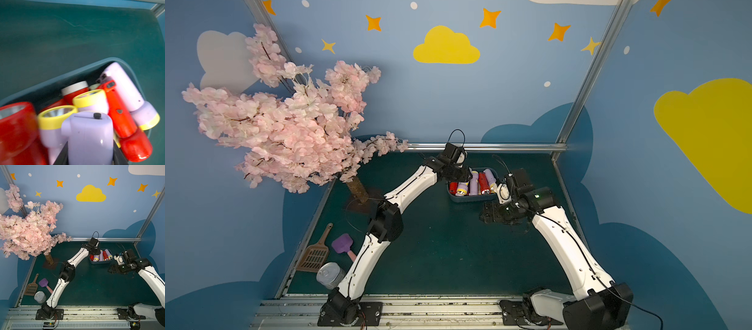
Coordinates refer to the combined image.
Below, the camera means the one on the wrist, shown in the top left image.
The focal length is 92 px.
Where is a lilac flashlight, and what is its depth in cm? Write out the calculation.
Position in the image: (89, 133)
Edges: (68, 138), (113, 138)
Size in the image = 113 − 68 = 45 px
True size ≈ 3.4 cm
Distance from the camera = focal length × true size ÷ size in the image = 92 × 3.4 ÷ 45 = 7.0 cm
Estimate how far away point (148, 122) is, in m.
0.15
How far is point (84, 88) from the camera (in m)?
0.16
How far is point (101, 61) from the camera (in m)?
0.16
